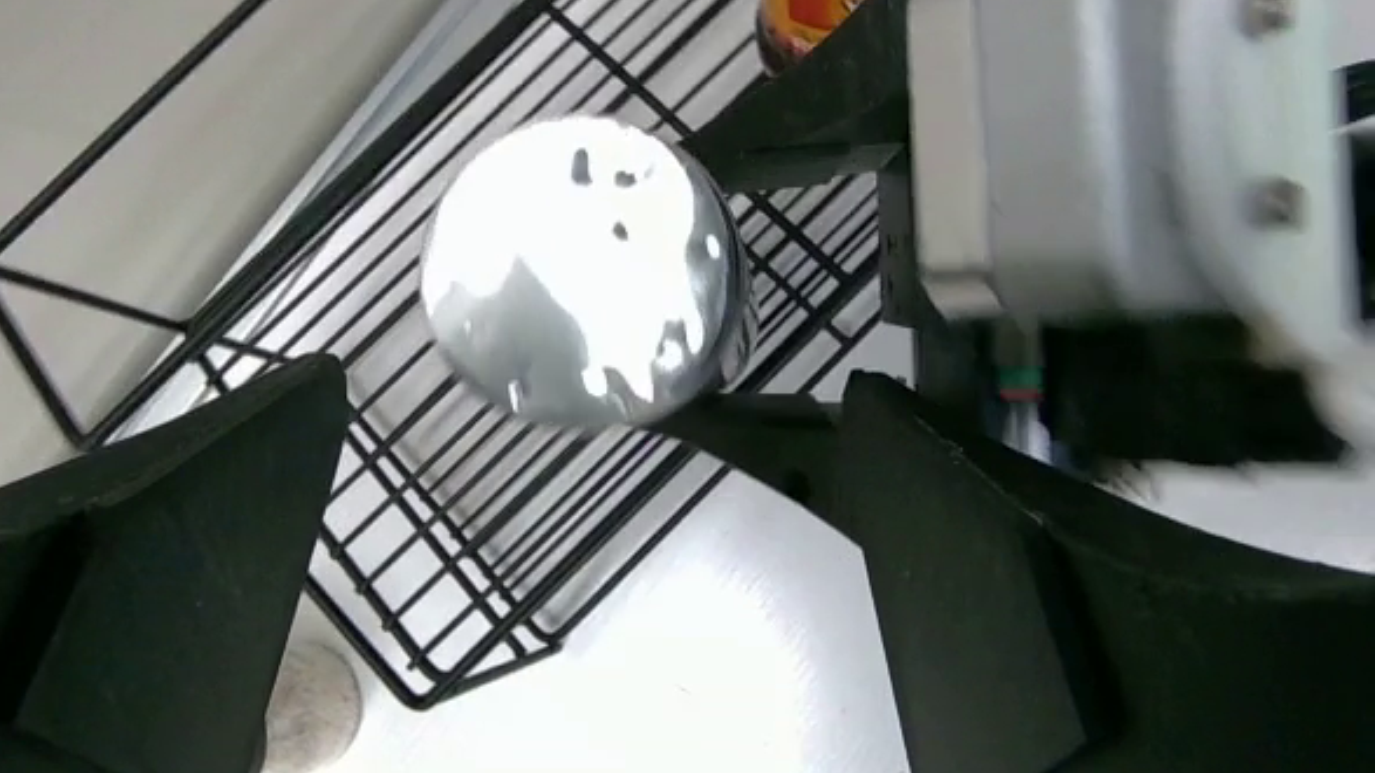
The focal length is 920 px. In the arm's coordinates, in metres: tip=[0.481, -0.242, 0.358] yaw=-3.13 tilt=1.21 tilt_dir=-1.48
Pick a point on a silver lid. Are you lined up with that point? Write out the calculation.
Silver lid: pixel (579, 272)
Where the gripper would land, going straight down: (602, 395)
Offset right in the picture ≈ -0.003 m
Offset up in the picture ≈ 0.020 m
Picture right, in the arm's axes = (cos(yaw), sin(yaw)) = (cos(-3.13), sin(-3.13)) = (-1.000, -0.012)
Picture up, in the arm's axes = (-sin(yaw), cos(yaw)) = (0.012, -1.000)
Move = offset right · picture right + offset up · picture up = -0.003 · (-1.000, -0.012) + 0.020 · (0.012, -1.000) = (0.003, -0.020) m
New position = tip + move = (0.481, -0.242) + (0.003, -0.020) = (0.484, -0.262) m
Distance to move = √(0.003² + (-0.020)²) = 0.02022 m
Lined up (within 0.02 m)? 0.02022 ≥ 0.02, so no
